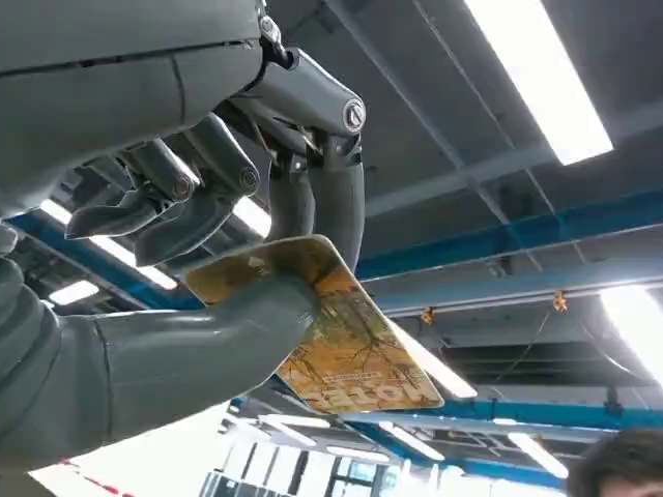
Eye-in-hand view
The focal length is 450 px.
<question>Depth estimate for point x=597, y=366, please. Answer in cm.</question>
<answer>Somewhere near 313.1 cm.</answer>
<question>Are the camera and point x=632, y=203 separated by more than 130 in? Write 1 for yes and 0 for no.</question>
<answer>0</answer>
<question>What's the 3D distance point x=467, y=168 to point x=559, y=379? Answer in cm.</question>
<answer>The distance is about 186.5 cm.</answer>
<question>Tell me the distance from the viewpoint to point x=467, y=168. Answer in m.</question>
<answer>Close to 2.381 m.</answer>
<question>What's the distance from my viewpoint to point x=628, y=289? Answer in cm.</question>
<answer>220.9 cm, roughly.</answer>
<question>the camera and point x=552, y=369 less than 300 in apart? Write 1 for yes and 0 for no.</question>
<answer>1</answer>
